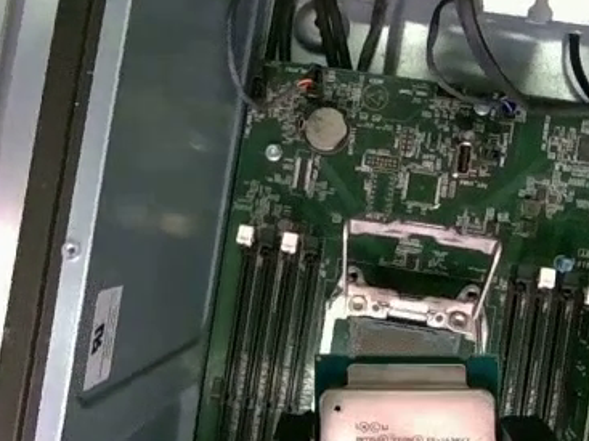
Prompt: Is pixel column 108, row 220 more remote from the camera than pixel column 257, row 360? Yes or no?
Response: no

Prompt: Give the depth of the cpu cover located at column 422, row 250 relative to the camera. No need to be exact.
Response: 29 cm

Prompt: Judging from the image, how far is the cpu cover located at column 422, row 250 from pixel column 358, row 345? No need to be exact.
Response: 5 cm

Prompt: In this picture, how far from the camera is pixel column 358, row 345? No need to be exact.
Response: 30 cm

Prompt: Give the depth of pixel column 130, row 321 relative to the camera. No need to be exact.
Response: 22 cm

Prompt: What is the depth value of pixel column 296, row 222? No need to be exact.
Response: 30 cm

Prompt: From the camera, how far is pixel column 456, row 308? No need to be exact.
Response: 28 cm

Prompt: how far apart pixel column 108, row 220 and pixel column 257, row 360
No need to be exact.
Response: 14 cm

